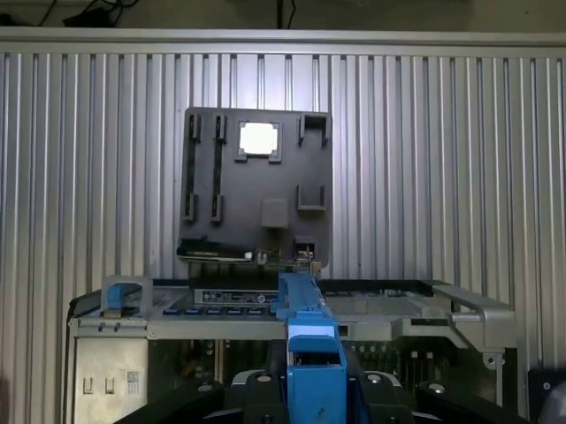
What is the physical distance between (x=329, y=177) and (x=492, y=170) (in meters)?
0.236

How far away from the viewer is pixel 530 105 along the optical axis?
0.502 metres

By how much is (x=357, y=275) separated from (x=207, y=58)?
0.375 metres

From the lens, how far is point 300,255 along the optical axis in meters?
0.433

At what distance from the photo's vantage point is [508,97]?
502mm

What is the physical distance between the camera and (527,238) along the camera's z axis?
0.491 meters

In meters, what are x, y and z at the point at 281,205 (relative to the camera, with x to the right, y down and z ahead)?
(-0.001, -0.011, 0.346)

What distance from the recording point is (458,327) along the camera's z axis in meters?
0.323

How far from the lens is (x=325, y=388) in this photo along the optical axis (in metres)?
0.108

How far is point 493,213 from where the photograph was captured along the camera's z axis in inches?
19.35

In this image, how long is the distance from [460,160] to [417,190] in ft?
0.249

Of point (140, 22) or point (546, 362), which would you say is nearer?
point (546, 362)

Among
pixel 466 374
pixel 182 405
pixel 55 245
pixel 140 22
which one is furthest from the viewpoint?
pixel 140 22

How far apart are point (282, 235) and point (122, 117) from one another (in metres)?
0.283

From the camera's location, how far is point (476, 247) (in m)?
0.489

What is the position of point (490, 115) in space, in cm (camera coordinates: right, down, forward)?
(30.1, -14.6, 49.9)

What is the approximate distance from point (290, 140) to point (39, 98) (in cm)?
36.0

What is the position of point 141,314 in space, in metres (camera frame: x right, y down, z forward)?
(-0.133, 0.093, 0.327)

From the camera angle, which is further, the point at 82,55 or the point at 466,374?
the point at 82,55

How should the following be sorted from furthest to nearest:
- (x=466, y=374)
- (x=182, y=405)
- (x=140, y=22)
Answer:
(x=140, y=22) > (x=466, y=374) > (x=182, y=405)

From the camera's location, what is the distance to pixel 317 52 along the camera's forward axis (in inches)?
19.49

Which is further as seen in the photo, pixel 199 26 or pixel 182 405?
pixel 199 26

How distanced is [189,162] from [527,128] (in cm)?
48.3
